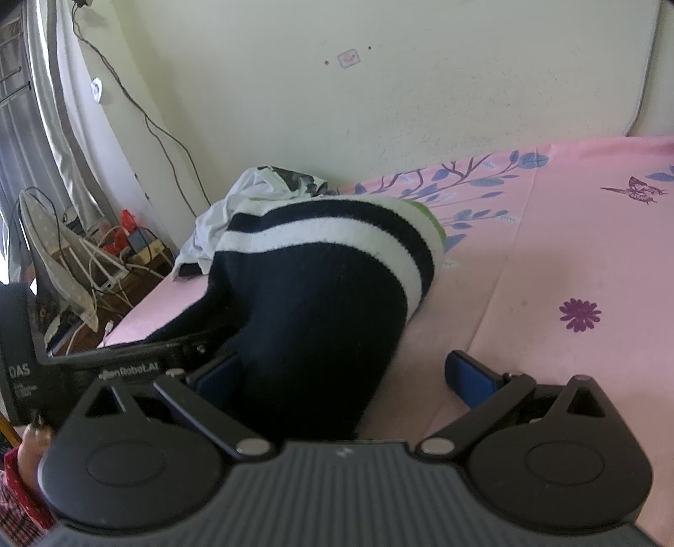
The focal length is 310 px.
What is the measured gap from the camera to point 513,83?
0.983ft

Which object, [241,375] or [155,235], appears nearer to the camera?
[241,375]

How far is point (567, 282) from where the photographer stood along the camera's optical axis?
16.2cm

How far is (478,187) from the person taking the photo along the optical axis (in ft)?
1.133

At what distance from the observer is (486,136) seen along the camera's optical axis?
1.212ft

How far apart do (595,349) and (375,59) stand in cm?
44.0

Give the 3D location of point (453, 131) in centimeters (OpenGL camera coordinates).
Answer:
(14.8, 21.0, -39.1)

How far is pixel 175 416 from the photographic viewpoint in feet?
0.233

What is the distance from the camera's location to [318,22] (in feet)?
1.175

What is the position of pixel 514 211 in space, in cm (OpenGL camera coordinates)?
(15.7, 6.5, -26.1)

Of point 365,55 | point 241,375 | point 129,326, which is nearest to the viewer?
point 241,375

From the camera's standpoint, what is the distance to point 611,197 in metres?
0.210

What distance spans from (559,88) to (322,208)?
1.138ft

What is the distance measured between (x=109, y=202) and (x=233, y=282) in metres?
1.022

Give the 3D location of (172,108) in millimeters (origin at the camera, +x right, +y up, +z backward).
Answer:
(-451, 445, -630)

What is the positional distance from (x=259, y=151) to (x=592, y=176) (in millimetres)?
586

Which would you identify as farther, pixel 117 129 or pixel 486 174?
pixel 117 129

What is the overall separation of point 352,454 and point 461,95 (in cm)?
43.4

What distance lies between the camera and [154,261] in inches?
28.06

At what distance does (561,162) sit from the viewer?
30.8 centimetres

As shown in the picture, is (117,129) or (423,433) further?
(117,129)

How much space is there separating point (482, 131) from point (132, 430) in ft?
1.499

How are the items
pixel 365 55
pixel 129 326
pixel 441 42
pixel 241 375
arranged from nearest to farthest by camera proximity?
1. pixel 241 375
2. pixel 441 42
3. pixel 365 55
4. pixel 129 326
